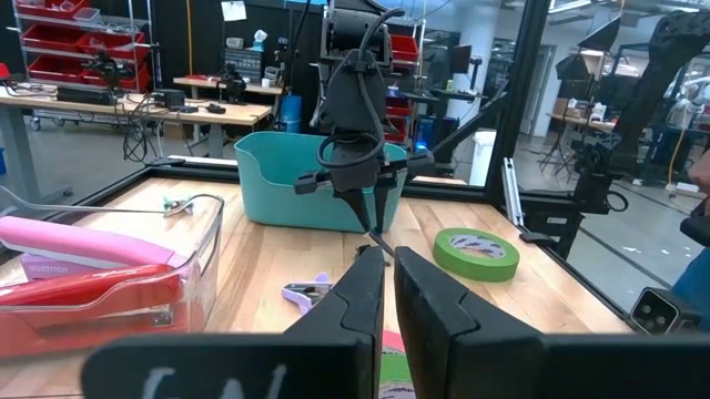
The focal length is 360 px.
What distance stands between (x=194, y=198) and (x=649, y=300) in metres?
0.671

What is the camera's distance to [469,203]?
0.780 m

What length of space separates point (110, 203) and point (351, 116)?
1.559 ft

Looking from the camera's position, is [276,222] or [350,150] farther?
[276,222]

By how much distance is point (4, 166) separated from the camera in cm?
238.1

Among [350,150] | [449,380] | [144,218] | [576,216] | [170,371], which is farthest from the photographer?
[576,216]

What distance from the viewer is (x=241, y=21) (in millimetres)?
3400

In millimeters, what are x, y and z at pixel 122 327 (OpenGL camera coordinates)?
(-205, -108, -310)

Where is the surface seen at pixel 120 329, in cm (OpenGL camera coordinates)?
(-20.7, -11.0, -30.9)

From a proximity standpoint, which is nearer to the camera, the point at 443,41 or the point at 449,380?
the point at 449,380

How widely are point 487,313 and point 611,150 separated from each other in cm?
80.6

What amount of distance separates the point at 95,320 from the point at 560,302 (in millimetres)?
502

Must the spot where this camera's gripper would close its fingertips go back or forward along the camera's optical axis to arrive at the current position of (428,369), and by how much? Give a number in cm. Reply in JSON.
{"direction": "back", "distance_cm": 3.7}

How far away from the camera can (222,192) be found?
68.3cm

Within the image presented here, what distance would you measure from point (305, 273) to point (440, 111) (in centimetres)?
345.6

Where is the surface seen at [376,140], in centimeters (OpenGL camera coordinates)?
(2.0, 6.9, -39.2)

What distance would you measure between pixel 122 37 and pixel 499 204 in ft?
14.884

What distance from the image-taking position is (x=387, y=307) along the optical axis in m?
0.391

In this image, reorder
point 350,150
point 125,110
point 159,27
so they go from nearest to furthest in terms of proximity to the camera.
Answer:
1. point 350,150
2. point 125,110
3. point 159,27

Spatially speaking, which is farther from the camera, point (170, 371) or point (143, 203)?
point (143, 203)

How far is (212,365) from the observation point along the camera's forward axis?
0.112 feet

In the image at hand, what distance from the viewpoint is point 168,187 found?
27.00 inches

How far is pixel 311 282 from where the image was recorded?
416 millimetres

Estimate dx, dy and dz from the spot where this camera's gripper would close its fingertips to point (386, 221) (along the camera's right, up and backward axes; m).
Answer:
(0.036, -0.010, -0.469)

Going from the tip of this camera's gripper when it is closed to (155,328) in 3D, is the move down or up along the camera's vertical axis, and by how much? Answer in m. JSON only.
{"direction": "down", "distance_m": 0.093}

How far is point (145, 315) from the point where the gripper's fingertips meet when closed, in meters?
0.295

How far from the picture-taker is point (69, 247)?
0.335m
